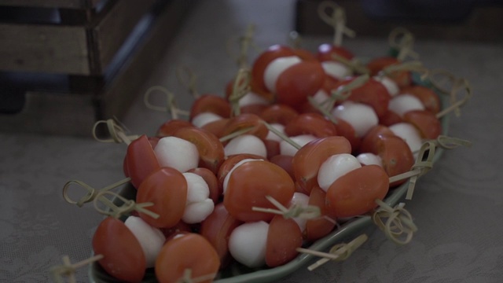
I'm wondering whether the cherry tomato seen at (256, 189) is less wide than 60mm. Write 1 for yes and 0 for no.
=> 1
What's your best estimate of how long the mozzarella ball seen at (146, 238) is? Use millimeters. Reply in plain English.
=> The overall length of the mozzarella ball seen at (146, 238) works out to 24mm.
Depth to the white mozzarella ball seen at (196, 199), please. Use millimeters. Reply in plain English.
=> The depth of the white mozzarella ball seen at (196, 199) is 429mm.
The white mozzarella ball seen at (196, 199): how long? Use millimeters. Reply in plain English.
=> Taking its longest dimension, the white mozzarella ball seen at (196, 199) measures about 22mm.
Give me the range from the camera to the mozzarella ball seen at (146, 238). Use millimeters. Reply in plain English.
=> The range from the camera to the mozzarella ball seen at (146, 238) is 418mm.
